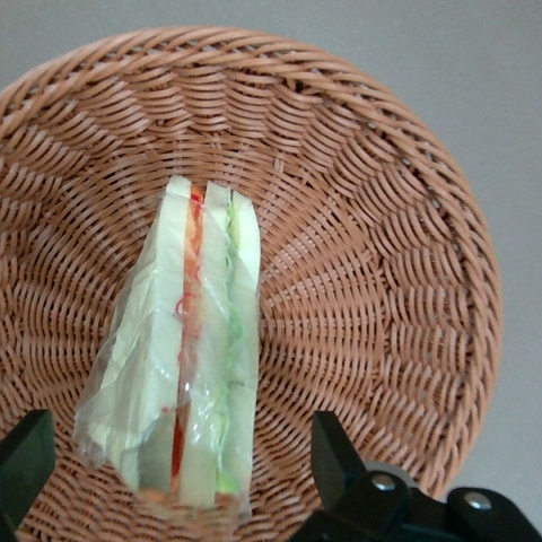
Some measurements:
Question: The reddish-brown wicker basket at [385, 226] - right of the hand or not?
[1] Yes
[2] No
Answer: [1]

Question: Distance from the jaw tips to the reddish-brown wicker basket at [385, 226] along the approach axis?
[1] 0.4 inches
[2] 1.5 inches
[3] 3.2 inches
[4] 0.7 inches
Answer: [3]

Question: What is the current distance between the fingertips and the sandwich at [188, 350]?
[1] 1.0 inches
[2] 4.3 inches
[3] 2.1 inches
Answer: [1]

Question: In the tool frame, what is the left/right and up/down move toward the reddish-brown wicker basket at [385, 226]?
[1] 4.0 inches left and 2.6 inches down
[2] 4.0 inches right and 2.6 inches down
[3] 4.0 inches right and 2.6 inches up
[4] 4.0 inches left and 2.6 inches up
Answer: [3]

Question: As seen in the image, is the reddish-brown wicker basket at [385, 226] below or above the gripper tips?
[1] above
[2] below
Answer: [1]

